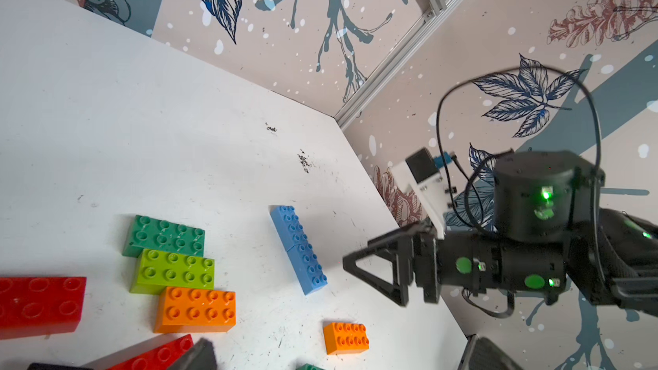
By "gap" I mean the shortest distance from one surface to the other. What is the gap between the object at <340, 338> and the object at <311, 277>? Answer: 4.5 centimeters.
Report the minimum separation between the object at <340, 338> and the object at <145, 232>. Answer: 17.8 centimeters.
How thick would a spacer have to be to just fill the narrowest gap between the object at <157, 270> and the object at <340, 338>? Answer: 15.7 centimeters.
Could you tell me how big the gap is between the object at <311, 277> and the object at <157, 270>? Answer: 12.3 centimeters.
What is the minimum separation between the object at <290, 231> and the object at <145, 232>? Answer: 12.4 centimeters.
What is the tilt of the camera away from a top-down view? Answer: 63 deg.
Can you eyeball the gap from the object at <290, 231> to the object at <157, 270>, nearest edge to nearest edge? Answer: 12.4 centimeters.
